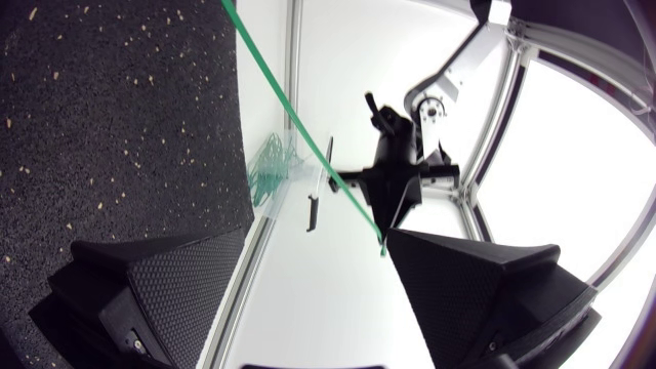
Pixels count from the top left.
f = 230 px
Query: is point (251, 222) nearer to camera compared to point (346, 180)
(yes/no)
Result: no
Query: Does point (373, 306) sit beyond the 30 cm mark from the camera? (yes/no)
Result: yes
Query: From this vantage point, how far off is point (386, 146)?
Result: 27.6 cm
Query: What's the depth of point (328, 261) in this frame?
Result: 65.8 cm
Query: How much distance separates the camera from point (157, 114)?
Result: 20.7 cm
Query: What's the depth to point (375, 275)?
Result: 62.3 cm
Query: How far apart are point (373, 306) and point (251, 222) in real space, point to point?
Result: 40.0 cm
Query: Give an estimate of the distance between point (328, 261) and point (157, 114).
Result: 59.6 cm
